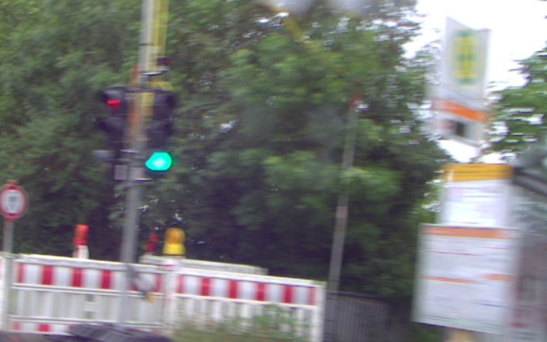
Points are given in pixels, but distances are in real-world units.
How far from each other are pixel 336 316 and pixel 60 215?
6.50m

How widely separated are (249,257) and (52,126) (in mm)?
5061

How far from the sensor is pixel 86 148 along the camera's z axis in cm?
1430

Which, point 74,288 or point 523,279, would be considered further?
point 74,288

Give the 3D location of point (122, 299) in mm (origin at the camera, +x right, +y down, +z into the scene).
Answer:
(-1666, 1365, 7548)

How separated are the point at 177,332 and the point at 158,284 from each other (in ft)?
2.27

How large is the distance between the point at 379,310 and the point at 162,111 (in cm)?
590

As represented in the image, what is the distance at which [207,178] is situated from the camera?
11.6 metres

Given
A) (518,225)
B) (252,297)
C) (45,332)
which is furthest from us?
(252,297)

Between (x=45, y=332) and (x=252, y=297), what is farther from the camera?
(x=252, y=297)

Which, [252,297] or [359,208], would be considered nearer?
[252,297]

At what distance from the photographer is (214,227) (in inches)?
479

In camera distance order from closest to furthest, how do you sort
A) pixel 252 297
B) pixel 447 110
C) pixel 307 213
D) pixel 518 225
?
pixel 447 110
pixel 518 225
pixel 252 297
pixel 307 213

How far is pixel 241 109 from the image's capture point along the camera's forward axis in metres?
10.7

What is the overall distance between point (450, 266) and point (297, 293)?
4039 mm

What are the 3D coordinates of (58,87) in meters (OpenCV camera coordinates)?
(-4.51, -1.70, 14.54)

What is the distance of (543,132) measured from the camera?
11.0 meters

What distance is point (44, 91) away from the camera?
14175mm

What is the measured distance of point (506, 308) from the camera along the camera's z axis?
5842 mm

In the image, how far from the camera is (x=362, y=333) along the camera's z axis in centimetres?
1141

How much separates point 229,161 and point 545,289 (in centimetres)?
509

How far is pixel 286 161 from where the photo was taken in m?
10.5

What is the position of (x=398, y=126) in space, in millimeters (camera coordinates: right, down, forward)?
(2058, -688, 12438)
